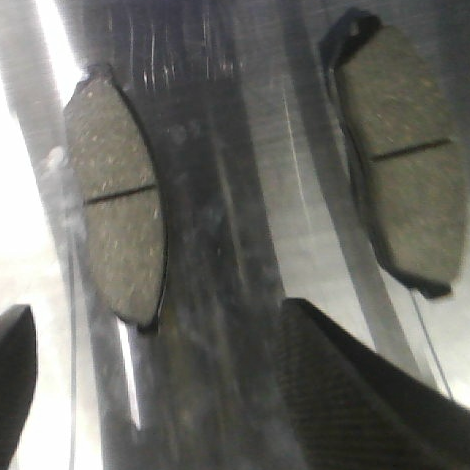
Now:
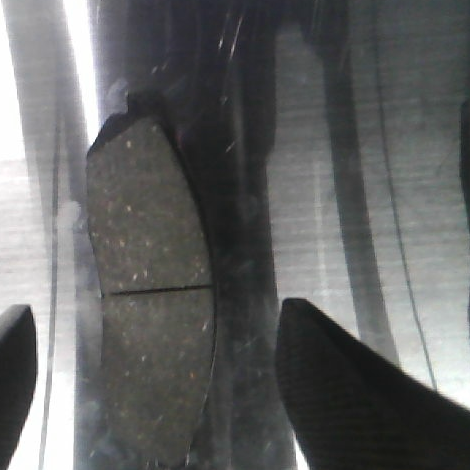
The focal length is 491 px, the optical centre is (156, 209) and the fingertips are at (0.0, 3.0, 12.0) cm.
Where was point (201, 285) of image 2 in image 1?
[149, 185]
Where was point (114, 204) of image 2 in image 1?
[84, 136]
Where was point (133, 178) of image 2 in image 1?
[95, 117]
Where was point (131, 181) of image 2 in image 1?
[94, 119]
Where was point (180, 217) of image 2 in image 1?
[130, 139]
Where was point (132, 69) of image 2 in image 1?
[89, 50]
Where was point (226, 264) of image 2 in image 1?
[170, 176]
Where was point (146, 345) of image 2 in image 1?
[117, 234]
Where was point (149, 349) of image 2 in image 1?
[119, 236]
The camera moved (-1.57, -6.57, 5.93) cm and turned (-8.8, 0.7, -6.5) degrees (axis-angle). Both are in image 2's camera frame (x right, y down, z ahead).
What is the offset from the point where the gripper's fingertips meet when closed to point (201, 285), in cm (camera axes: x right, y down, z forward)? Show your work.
Same point in image 1: (149, 185)
Lens distortion: small
With the camera's turn undone = (149, 185) rotated by (8.8, -0.7, 6.5) degrees = (150, 107)
Parallax in y = 107 − 285 = -178 px
Pixels from centre = 107 − 209 = -102 px
Depth = (focal length × move down − pixels from centre × move ahead) ÷ parallax = (491 × (-6.57) − (-102) × 5.93) ÷ (-178) = (-3225.87 − (-604.86)) ÷ (-178) = -2621.01 ÷ (-178) = 14.7 cm
Right of the camera = (x − centre x) × depth ÷ focal length = (201 − 156) × 14.7 ÷ 491 = 1.3 cm
Down from the camera = (y − centre y) × depth ÷ focal length = (285 − 209) × 14.7 ÷ 491 = 2.3 cm
From the fingertips = (right, down, depth) − fingertips = (1.3, 2.3, 14.7) − (0.0, 3.0, 12.0) = (1.3, -0.7, 2.7) cm
Would closing now pinch that exact spot? no
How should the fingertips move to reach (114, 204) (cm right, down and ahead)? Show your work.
Same point in image 1: (84, 136)
Lens distortion: small
With the camera's turn undone = (84, 136) rotated by (8.8, -0.7, 6.5) degrees = (89, 48)
Parallax in y = 48 − 204 = -156 px
Pixels from centre = 48 − 209 = -161 px
Depth = (focal length × move down − pixels from centre × move ahead) ÷ parallax = (491 × (-6.57) − (-161) × 5.93) ÷ (-156) = (-3225.87 − (-954.73)) ÷ (-156) = -2271.14 ÷ (-156) = 14.6 cm
Right of the camera = (x − centre x) × depth ÷ focal length = (114 − 156) × 14.6 ÷ 491 = -1.2 cm
Down from the camera = (y − centre y) × depth ÷ focal length = (204 − 209) × 14.6 ÷ 491 = -0.1 cm
From the fingertips = (right, down, depth) − fingertips = (-1.2, -0.1, 14.6) − (0.0, 3.0, 12.0) = (-1.2, -3.1, 2.6) cm
Would closing now pinch that exact spot? no
